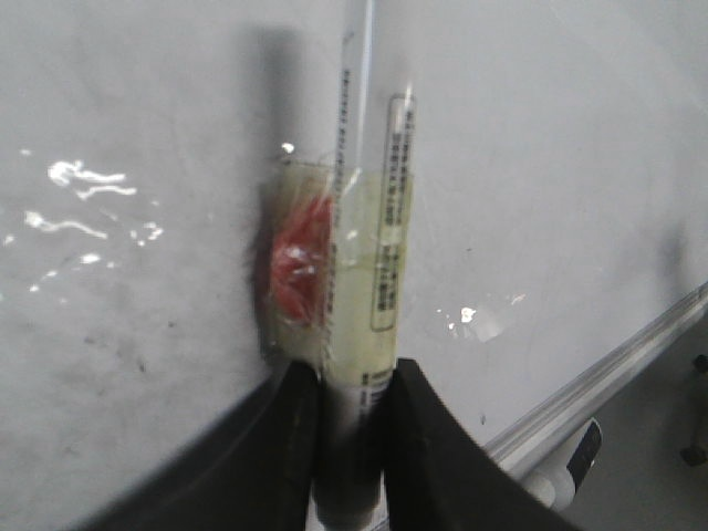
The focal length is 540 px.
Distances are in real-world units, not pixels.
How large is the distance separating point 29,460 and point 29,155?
50 mm

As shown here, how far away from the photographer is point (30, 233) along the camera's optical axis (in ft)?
0.288

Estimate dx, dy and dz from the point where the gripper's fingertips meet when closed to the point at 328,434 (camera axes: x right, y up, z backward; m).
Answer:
(-0.005, -0.002, 0.015)

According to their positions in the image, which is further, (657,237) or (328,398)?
(657,237)

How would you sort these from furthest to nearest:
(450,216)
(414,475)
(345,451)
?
(450,216) > (345,451) > (414,475)

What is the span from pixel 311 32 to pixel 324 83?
1.1 cm

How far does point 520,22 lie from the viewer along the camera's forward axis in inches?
7.14

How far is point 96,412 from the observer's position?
97 millimetres

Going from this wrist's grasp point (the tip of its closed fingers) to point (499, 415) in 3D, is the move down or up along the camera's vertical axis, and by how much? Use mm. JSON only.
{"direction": "down", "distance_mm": 29}

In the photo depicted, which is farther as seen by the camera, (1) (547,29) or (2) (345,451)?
(1) (547,29)

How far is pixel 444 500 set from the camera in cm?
6.8

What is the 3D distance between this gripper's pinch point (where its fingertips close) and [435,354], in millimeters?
57

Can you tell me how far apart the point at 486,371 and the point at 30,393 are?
14.1cm

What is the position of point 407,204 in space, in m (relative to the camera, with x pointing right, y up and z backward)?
(0.010, 0.007, -0.099)

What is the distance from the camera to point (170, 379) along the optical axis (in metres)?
0.107

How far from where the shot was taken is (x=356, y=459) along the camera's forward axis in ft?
0.333

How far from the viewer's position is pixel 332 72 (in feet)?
0.421

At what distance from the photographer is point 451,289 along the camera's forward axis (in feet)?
0.558

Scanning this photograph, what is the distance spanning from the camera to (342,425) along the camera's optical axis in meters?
0.100

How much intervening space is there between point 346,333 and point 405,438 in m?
0.021

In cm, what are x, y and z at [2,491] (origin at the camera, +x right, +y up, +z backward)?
(-5.7, -4.0, -8.8)

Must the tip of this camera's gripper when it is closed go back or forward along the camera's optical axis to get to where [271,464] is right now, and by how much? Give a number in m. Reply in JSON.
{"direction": "back", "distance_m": 0.042}

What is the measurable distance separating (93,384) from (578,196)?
0.194 m

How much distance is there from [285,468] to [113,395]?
1.68 inches

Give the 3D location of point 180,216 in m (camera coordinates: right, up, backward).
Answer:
(-0.033, 0.005, -0.105)

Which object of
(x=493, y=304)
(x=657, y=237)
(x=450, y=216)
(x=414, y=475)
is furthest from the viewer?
(x=657, y=237)

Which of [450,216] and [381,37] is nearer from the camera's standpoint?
[381,37]
